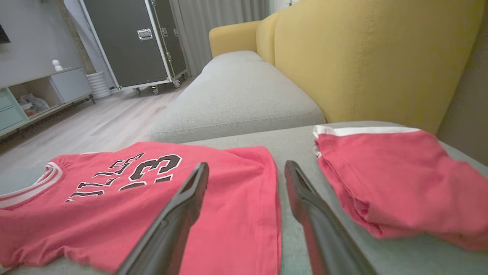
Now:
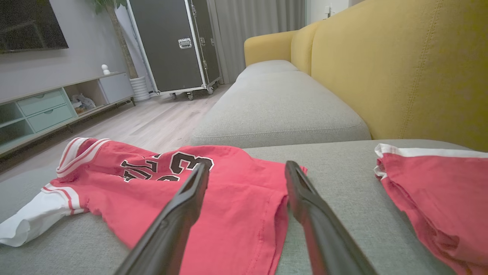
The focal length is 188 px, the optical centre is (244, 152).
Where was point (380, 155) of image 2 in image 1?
[316, 136]
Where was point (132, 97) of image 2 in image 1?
[90, 95]
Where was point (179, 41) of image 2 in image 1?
[138, 32]
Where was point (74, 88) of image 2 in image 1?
[21, 87]
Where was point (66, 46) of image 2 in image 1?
[7, 41]
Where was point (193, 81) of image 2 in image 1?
[158, 75]
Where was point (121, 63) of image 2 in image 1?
[74, 58]
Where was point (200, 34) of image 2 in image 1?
[161, 24]
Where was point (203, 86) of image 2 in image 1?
[169, 79]
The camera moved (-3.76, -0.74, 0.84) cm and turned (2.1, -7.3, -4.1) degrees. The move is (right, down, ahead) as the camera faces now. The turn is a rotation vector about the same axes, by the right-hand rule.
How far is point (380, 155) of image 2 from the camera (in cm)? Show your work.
Match in image 1: (316, 136)
Lens distortion: small
Without the rotation = (316, 136) rotated by (-2.1, 7.3, 4.1) degrees = (346, 149)
Shift in x = 346 − 380 = -34 px
Pixels from centre = 346 − 244 = 102 px
Depth = (focal length × move right − pixels from centre × move ahead) ÷ shift = (188 × (-3.76) − 102 × 0.84) ÷ (-34) = (-706.88 − 85.68) ÷ (-34) = -792.56 ÷ (-34) = 23.3 cm
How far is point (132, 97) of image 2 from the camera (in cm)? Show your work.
Match in image 1: (90, 95)
Lens distortion: small
Without the rotation = (90, 95) rotated by (-2.1, 7.3, 4.1) degrees = (131, 98)
Shift in x = 131 − 132 = -1 px, too small to triangulate
Estimated depth ≈ 276.4 cm
